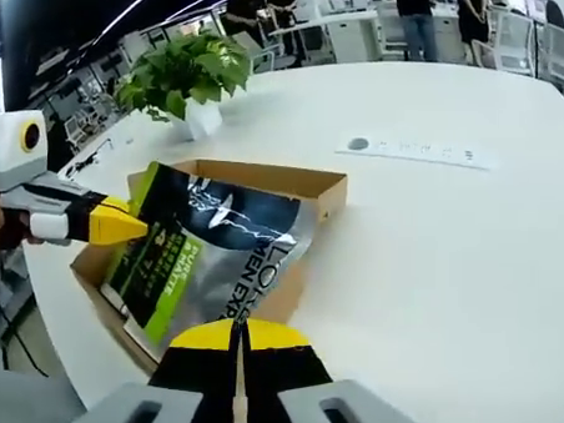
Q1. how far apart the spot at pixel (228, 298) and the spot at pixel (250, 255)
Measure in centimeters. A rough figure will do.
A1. Around 3 centimeters

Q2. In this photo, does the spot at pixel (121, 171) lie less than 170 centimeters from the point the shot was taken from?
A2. Yes

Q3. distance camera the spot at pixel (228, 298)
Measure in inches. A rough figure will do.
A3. Around 5 inches

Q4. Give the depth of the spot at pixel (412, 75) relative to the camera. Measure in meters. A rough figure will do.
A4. Around 0.66 meters

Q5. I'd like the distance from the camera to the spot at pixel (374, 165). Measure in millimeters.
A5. Around 413 millimeters

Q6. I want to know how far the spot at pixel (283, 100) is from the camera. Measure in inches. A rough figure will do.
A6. Around 29 inches

